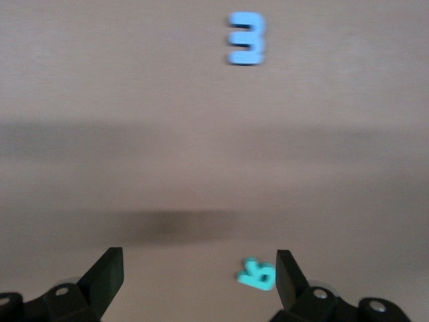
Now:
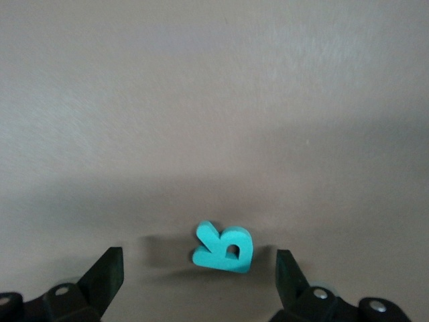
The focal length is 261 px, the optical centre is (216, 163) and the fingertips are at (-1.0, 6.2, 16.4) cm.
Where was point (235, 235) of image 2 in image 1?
[268, 270]
